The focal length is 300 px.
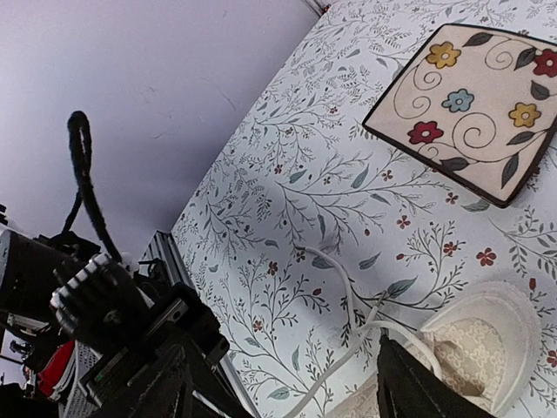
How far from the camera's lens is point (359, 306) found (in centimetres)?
27.4

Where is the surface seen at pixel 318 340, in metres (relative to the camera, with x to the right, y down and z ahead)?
(0.040, 0.137, 0.286)

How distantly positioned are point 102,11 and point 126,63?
0.134m

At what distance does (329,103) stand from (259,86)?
0.322m

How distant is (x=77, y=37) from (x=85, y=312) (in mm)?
637

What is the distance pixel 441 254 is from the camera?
238mm

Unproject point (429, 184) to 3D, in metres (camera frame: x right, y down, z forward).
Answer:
(0.152, -0.024, 0.275)

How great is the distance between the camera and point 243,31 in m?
0.626

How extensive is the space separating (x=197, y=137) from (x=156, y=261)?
308 mm

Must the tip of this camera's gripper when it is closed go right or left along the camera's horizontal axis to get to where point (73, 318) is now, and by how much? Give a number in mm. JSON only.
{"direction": "left", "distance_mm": 77}

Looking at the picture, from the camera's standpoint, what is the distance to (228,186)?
0.554 meters

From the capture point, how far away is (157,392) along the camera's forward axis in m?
0.067

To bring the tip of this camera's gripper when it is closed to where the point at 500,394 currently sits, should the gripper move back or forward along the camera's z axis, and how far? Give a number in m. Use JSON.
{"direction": "forward", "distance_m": 0.029}

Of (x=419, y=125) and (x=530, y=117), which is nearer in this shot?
(x=530, y=117)

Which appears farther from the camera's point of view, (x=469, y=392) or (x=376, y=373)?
(x=376, y=373)

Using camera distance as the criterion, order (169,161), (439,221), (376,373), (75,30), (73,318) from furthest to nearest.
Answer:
(169,161)
(75,30)
(439,221)
(376,373)
(73,318)

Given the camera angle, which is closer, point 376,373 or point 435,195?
point 376,373

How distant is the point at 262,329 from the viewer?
34.4 centimetres

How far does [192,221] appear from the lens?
600 mm

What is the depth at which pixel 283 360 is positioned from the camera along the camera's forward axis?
30.3 centimetres

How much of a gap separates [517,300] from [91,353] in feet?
2.791

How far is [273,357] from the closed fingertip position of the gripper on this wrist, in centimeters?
25.1

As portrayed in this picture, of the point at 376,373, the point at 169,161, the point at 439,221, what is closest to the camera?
the point at 376,373

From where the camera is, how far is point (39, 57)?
16.49 inches

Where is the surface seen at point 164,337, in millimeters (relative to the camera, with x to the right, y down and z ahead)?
(-67, 75, 152)

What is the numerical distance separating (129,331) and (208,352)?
60 millimetres

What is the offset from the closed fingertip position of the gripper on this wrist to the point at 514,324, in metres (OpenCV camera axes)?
(0.144, 0.020, 0.041)
